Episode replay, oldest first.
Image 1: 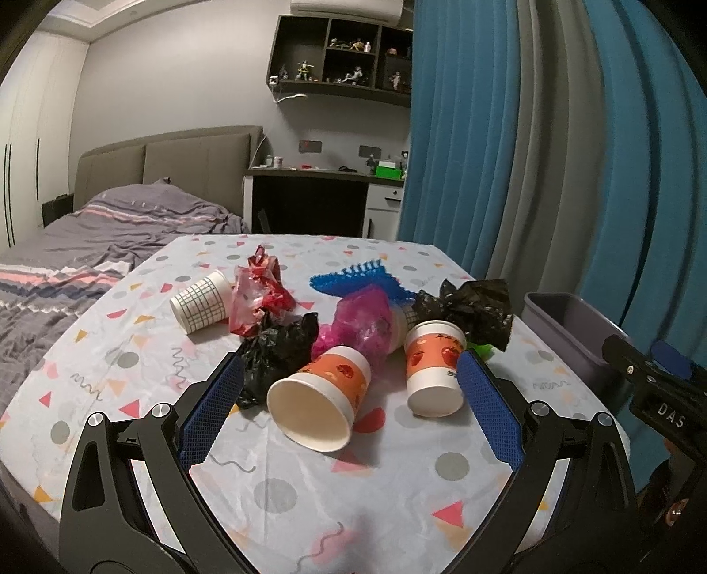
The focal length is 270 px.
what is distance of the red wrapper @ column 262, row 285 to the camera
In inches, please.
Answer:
Approx. 13.5 inches.
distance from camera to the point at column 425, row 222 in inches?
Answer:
Approx. 48.0 inches.
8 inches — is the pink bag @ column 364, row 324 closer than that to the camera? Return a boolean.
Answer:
False
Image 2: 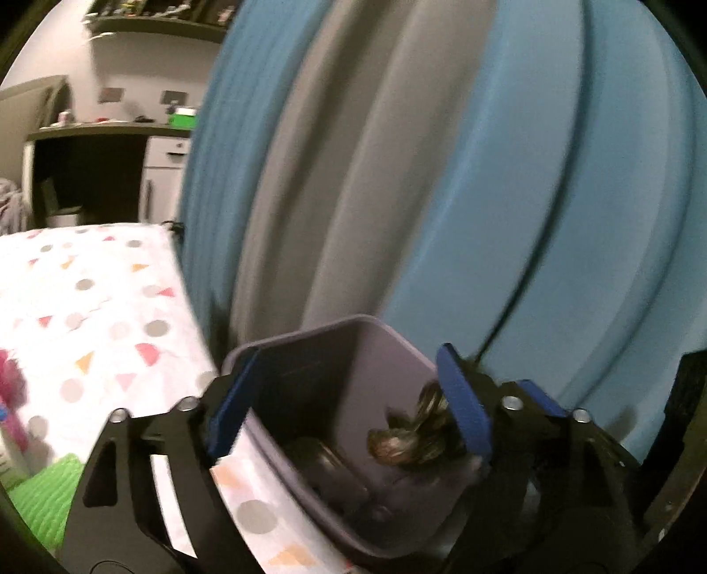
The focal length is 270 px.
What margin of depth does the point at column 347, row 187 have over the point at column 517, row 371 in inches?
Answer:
Approx. 3.6 inches.
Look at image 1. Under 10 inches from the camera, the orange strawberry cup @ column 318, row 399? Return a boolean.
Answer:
True
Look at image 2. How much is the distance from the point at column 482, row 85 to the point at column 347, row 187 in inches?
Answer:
Approx. 8.8 inches.
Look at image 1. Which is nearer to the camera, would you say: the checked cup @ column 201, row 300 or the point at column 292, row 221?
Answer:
The checked cup @ column 201, row 300.
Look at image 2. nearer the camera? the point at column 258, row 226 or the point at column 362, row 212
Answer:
The point at column 362, row 212.
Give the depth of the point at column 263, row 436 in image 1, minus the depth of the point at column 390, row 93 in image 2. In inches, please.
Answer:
-2.8 inches.
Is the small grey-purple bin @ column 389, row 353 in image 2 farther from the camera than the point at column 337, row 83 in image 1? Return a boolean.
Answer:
False
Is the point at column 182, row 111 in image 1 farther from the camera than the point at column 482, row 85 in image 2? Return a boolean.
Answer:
True
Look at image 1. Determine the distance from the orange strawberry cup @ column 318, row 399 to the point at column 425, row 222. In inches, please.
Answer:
Approx. 45.6 inches.
